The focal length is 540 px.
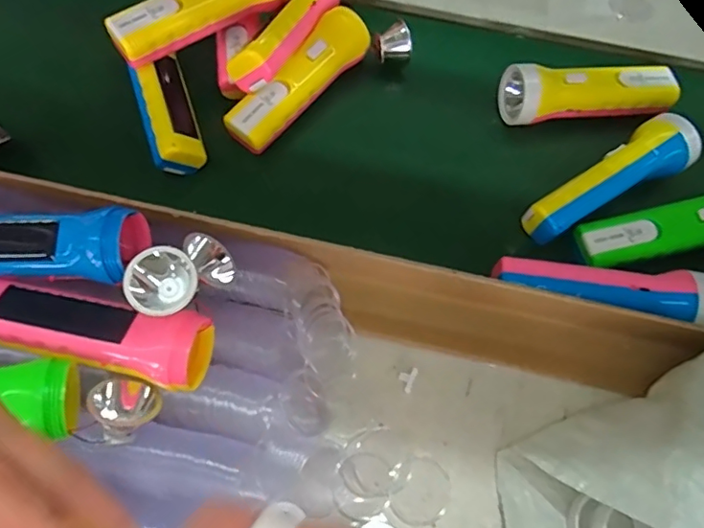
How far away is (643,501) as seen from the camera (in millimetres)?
329

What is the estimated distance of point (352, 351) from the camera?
1.346 ft

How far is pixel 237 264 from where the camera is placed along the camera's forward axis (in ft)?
1.33

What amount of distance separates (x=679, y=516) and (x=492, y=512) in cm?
11.6

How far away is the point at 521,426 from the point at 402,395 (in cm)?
9.1

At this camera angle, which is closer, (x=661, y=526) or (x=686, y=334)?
(x=661, y=526)

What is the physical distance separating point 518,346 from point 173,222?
0.28 metres

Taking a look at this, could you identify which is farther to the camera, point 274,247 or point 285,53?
point 285,53

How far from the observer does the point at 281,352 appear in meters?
0.40

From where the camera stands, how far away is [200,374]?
0.36 meters

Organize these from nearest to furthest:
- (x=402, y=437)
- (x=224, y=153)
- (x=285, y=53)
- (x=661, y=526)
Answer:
(x=661, y=526) → (x=402, y=437) → (x=285, y=53) → (x=224, y=153)

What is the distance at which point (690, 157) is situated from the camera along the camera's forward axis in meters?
0.48

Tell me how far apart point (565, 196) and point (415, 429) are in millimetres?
227

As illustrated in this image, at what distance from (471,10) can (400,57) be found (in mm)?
118

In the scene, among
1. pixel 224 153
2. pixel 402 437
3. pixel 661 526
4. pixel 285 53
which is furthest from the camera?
pixel 224 153

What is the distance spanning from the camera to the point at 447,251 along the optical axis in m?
0.50

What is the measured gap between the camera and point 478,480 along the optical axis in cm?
38.8

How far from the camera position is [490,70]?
1.800 feet

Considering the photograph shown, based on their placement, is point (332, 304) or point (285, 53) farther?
point (285, 53)

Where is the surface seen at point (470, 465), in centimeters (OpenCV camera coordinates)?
(8.7, 14.7, 39.1)

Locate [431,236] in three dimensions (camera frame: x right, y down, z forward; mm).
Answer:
(75, -26, 506)

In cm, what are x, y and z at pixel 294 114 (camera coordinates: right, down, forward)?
(-5.3, -13.7, 49.2)

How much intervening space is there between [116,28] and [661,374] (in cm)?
51.0
